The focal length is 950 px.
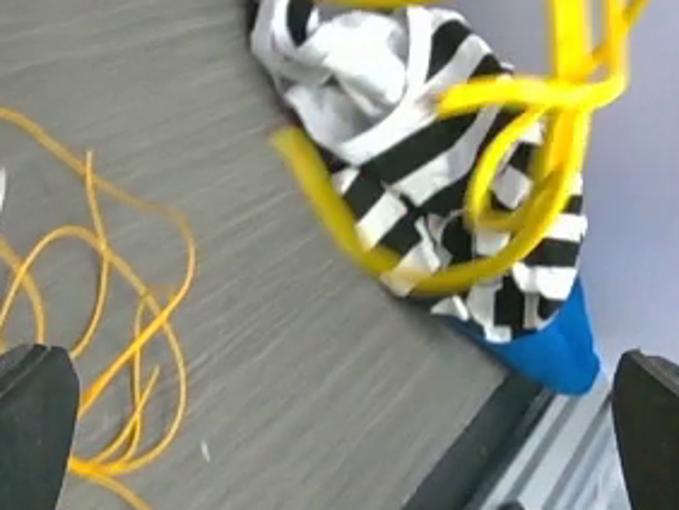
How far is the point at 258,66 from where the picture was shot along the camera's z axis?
554 millimetres

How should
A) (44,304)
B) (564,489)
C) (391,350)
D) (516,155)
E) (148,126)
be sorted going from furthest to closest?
1. (564,489)
2. (391,350)
3. (516,155)
4. (148,126)
5. (44,304)

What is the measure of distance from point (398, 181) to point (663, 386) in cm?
42.3

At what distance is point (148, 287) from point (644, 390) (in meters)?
0.32

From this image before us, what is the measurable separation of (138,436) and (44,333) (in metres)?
0.06

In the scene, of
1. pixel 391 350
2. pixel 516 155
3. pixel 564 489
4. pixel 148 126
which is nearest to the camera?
pixel 148 126

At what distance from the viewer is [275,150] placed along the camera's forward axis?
1.769 ft

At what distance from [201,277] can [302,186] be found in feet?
0.37

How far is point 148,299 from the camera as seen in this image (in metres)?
0.43

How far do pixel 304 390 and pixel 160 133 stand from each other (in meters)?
0.15

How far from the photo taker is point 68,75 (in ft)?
1.44

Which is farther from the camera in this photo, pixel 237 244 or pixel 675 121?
pixel 675 121

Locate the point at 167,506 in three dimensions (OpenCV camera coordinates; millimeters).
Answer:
(-72, 106, 399)

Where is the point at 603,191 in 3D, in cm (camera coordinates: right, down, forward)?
(20.2, -4.9, 71.8)

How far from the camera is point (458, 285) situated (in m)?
0.57

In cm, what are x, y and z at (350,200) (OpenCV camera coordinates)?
(0.6, -3.1, 54.7)

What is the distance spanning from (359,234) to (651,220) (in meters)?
0.27

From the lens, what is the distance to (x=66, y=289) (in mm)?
398

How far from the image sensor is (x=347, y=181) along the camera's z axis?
54.4 centimetres

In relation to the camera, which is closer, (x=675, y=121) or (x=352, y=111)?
(x=352, y=111)

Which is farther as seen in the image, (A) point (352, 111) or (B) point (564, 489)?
(B) point (564, 489)

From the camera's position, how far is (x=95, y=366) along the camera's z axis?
395mm

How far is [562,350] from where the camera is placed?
62.5 centimetres
